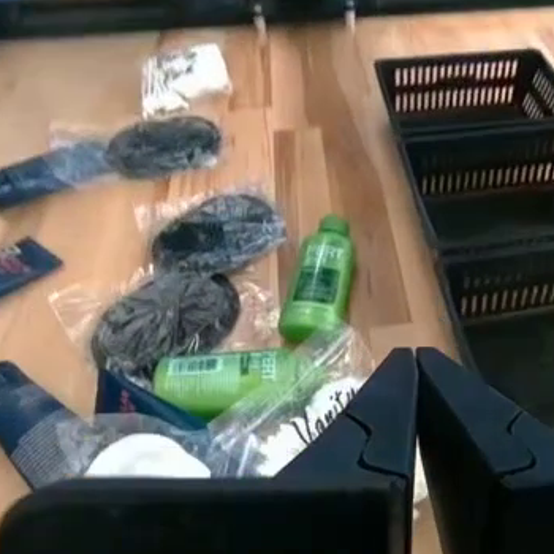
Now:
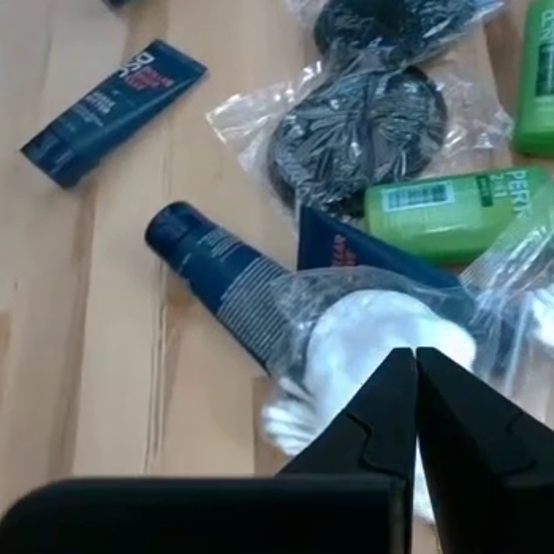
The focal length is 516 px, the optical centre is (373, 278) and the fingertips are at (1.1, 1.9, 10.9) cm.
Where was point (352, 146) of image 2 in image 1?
[160, 328]
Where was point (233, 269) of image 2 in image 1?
[36, 416]
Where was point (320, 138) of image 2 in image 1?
[137, 320]
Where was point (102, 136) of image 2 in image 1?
out of view
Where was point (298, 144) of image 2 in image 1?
[119, 324]
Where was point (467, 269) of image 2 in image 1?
[215, 420]
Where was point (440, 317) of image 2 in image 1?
[187, 454]
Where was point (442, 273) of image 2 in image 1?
[198, 421]
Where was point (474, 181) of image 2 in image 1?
[238, 356]
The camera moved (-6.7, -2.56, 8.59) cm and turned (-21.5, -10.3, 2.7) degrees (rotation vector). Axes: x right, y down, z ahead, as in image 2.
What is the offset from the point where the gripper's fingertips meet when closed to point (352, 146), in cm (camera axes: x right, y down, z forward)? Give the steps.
Match in image 1: (160, 328)
Lens distortion: small
Without the rotation = (160, 328) rotated by (21.5, 10.3, -2.7) degrees = (256, 140)
Shift in x = 256 - 352 = -96 px
Pixels from centre = 256 - 373 = -117 px
Depth = (focal length * move right - pixels from centre * move ahead) / shift = (516 * (-6.7) - (-117) * 8.59) / (-96) = (-3457.2 - (-1005.03)) / (-96) = -2452.17 / (-96) = 25.5 cm
Right of the camera = (x - centre x) * depth / focal length = (352 - 373) * 25.5 / 516 = -1.0 cm
Down from the camera = (y - centre y) * depth / focal length = (146 - 278) * 25.5 / 516 = -6.5 cm
Offset = (right, down, depth) - fingertips = (-1.0, -6.5, 25.5) - (1.1, 1.9, 10.9) = (-2.1, -8.4, 14.6) cm
Between the fingers? no
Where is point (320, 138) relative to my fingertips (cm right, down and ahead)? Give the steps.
Match in image 1: (137, 320)
Lens distortion: small
Without the rotation = (137, 320) rotated by (21.5, 10.3, -2.7) degrees = (234, 134)
Shift in x = 234 - 320 = -86 px
Pixels from centre = 234 - 373 = -139 px
Depth = (focal length * move right - pixels from centre * move ahead) / shift = (516 * (-6.7) - (-139) * 8.59) / (-86) = (-3457.2 - (-1194.01)) / (-86) = -2263.19 / (-86) = 26.3 cm
Right of the camera = (x - centre x) * depth / focal length = (320 - 373) * 26.3 / 516 = -2.7 cm
Down from the camera = (y - centre y) * depth / focal length = (138 - 278) * 26.3 / 516 = -7.1 cm
Offset = (right, down, depth) - fingertips = (-2.7, -7.1, 26.3) - (1.1, 1.9, 10.9) = (-3.8, -9.0, 15.4) cm
Between the fingers? no
